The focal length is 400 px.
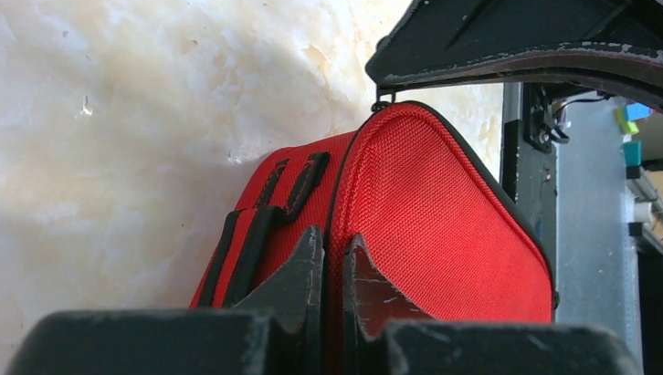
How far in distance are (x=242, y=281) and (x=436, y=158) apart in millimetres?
100

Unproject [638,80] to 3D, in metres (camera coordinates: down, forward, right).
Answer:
(-0.036, 0.131, 0.103)

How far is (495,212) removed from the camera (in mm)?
214

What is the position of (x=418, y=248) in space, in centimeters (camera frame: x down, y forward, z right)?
(2.7, 17.1, 3.8)

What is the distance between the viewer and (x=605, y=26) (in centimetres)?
12.2

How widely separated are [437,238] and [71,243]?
15.9 cm

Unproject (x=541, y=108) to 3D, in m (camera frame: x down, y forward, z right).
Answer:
(-0.106, 0.522, 0.280)

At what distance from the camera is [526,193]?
1.586ft

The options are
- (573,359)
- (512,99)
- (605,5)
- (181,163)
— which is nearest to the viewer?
(573,359)

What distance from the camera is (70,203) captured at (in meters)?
0.166

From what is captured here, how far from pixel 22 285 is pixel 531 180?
512mm

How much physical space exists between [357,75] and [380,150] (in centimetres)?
15.9

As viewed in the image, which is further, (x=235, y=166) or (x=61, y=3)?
(x=235, y=166)

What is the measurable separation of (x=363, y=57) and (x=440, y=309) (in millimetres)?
204

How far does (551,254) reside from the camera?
0.511m

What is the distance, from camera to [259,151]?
0.767ft

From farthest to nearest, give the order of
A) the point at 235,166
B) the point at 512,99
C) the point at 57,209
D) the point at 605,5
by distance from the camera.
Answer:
the point at 512,99 > the point at 235,166 > the point at 57,209 > the point at 605,5

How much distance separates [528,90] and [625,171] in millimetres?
508

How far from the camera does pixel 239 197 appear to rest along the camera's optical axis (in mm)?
222

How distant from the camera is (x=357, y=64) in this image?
0.302 metres

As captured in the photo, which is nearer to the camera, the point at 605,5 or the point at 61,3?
the point at 605,5

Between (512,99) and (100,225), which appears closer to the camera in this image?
(100,225)

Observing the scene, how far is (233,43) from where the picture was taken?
9.02 inches
